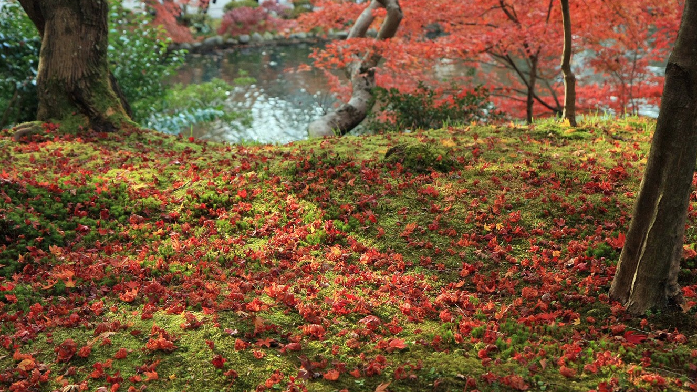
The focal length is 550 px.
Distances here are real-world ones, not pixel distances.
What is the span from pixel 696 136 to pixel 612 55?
9.79 metres

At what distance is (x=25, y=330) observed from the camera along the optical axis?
12.2 feet

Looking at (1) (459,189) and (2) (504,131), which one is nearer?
(1) (459,189)

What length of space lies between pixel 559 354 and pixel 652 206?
1.09 meters

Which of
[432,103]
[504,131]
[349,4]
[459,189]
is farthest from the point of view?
[349,4]

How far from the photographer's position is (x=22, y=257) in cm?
473

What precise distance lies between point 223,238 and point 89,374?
2024 mm

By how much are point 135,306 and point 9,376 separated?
95 cm

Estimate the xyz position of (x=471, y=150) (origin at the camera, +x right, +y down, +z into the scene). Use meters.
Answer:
(1.48, -0.54, 6.60)

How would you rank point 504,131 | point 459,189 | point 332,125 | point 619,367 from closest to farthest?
1. point 619,367
2. point 459,189
3. point 504,131
4. point 332,125

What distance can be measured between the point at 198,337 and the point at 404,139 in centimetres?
448

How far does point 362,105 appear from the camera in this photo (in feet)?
37.7

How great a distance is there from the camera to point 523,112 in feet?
41.7

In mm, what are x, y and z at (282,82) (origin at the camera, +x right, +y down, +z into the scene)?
(-2399, -4123, 20009)

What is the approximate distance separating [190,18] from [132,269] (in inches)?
1013

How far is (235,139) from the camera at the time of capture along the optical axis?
14780 mm

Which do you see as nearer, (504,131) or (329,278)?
(329,278)

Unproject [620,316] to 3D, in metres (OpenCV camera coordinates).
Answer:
(1.79, 0.79, 3.63)

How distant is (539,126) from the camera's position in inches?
296

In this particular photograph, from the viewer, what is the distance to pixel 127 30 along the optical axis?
13564mm

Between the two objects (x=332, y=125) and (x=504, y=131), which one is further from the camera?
(x=332, y=125)

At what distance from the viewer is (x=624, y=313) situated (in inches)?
143

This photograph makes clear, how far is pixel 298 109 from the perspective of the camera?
1719 cm
